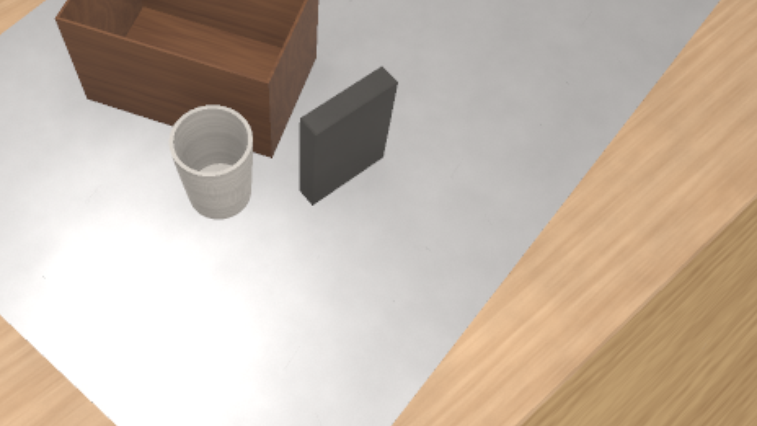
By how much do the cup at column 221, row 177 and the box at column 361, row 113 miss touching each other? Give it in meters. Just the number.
0.026
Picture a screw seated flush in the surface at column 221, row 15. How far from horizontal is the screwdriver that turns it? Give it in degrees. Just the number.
0
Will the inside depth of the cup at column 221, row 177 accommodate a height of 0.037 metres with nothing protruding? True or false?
True.
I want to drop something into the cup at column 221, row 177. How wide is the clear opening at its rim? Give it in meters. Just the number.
0.041
